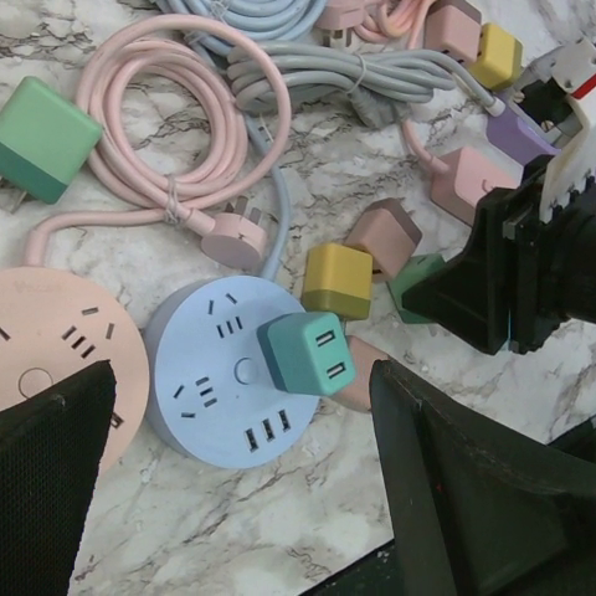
Query: With x increasing rightward, is the step dx from the image centre to the green plug at x=426, y=263 positive?
Result: yes
Query: Does the green plug at x=426, y=263 fail to be farther from the camera than the teal plug at x=41, y=137?
Result: no
Query: If you stood in front of the camera facing into its lens, which hand would be on the side of the green plug at x=426, y=263: left or right?
Result: left
Query: If we want the teal plug at x=41, y=137 and the round blue power strip less likely to touch, which way should the round blue power strip be nudged sideways in the picture, right or left?
Result: right
Query: If the round blue power strip were pushed sideways until it fit snugly against the teal plug at x=41, y=137, which way would it travel in the photo, right or left?
Result: left
Query: If this photo were flipped upside down, would the teal plug at x=41, y=137 appear above the round blue power strip?
Result: no
